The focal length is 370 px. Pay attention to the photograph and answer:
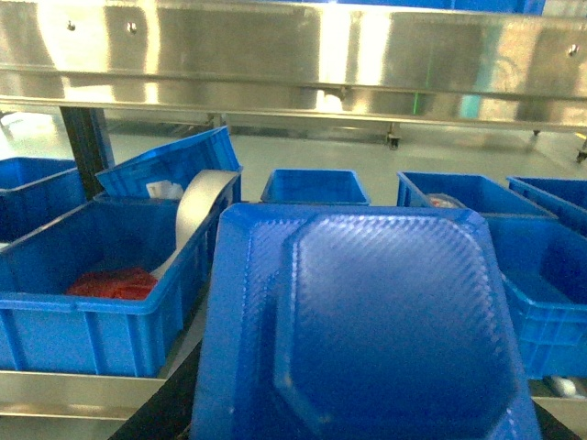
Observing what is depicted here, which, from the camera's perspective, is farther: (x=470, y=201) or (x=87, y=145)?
(x=470, y=201)

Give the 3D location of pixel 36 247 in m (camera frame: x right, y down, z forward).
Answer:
(-0.552, 0.039, 0.769)

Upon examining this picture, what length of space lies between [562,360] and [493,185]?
0.81 m

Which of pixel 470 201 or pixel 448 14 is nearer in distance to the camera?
pixel 448 14

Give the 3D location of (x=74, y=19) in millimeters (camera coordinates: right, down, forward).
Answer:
(-203, -189, 331)

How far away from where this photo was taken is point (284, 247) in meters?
0.08

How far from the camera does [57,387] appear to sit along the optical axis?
2.035 feet

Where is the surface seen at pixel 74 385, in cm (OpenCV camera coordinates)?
(-37.8, 26.2, 61.7)

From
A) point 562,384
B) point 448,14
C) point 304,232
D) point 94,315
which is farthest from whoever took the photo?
point 562,384

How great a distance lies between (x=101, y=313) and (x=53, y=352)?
0.13m

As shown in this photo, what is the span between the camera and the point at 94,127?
1143mm

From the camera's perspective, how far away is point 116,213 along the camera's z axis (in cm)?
99.8

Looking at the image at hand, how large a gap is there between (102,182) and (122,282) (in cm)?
33.8

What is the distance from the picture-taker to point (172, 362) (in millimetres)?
653

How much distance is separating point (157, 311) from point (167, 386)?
0.57 m

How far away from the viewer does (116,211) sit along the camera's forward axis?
998 mm

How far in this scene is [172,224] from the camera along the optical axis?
1.01m

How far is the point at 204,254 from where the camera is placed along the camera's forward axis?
2.941 ft

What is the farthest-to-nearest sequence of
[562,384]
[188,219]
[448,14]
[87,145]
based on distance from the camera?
[87,145]
[188,219]
[562,384]
[448,14]

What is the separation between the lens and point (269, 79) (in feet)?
1.12

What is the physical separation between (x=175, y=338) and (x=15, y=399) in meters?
0.27
